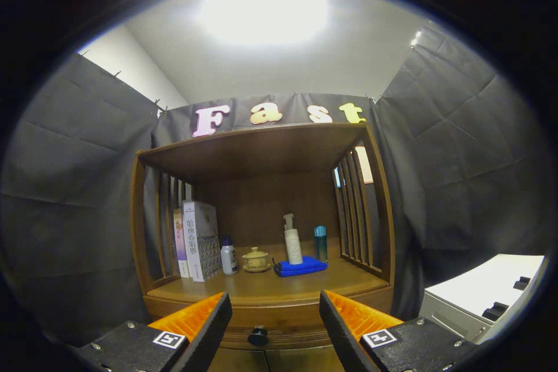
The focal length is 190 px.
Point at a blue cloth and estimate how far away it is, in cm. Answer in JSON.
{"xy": [311, 265], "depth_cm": 50.5}
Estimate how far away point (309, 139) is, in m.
0.412
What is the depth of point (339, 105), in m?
1.189
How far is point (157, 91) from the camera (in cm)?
140.9
